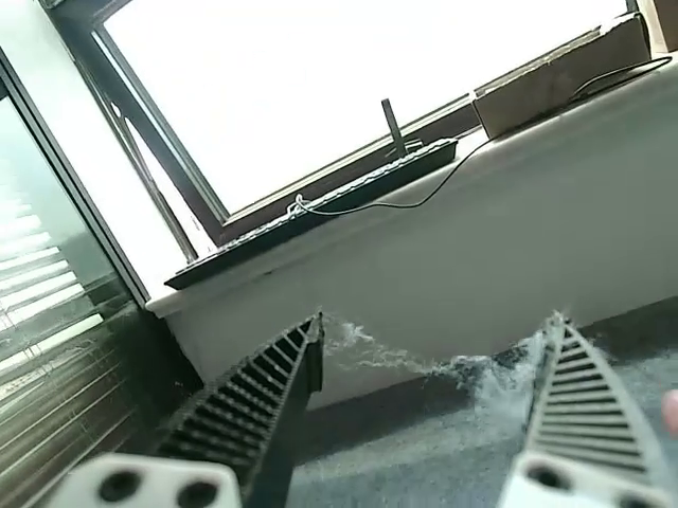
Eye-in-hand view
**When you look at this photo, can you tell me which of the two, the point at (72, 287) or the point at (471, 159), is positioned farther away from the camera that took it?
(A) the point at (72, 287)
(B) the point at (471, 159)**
(A) the point at (72, 287)

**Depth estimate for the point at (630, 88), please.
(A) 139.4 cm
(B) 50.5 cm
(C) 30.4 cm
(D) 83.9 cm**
(B) 50.5 cm

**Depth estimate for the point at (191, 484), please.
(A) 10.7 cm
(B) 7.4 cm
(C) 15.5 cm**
(B) 7.4 cm

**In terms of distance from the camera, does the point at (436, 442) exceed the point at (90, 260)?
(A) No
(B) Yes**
(A) No

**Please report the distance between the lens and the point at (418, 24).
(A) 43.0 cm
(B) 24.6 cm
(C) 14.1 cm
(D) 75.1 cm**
(D) 75.1 cm

